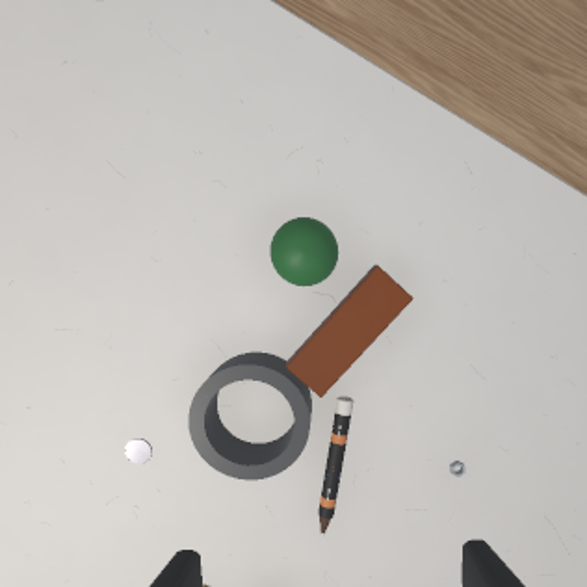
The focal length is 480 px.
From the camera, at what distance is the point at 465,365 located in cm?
43.2

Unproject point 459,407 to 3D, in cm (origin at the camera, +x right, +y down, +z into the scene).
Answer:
(15.8, 11.0, 43.6)

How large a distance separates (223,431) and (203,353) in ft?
0.246

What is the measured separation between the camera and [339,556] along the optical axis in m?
0.458

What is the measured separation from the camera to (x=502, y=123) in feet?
4.122

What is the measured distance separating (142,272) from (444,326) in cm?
27.8

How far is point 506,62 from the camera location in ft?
4.079

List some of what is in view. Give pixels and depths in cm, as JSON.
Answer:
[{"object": "coin", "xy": [138, 450], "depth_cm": 46.1}, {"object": "ball", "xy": [303, 251], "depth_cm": 37.8}, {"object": "block", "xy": [348, 331], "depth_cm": 40.7}, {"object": "marker", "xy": [335, 461], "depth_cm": 43.4}]

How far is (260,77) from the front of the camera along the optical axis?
424 millimetres

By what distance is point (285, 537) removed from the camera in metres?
0.461

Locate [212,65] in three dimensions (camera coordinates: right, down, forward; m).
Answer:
(-0.065, -0.186, 0.426)

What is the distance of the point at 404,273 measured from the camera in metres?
0.429

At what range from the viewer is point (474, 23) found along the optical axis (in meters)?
1.242
